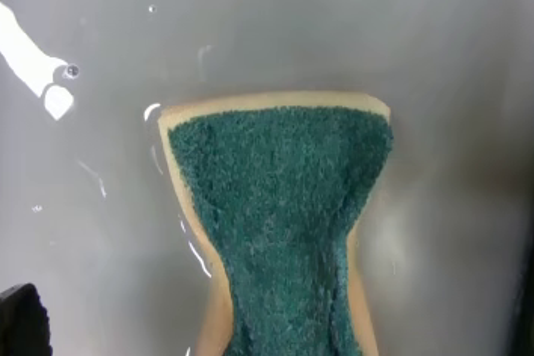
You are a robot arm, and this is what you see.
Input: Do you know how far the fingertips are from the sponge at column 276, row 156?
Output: 3.3 cm
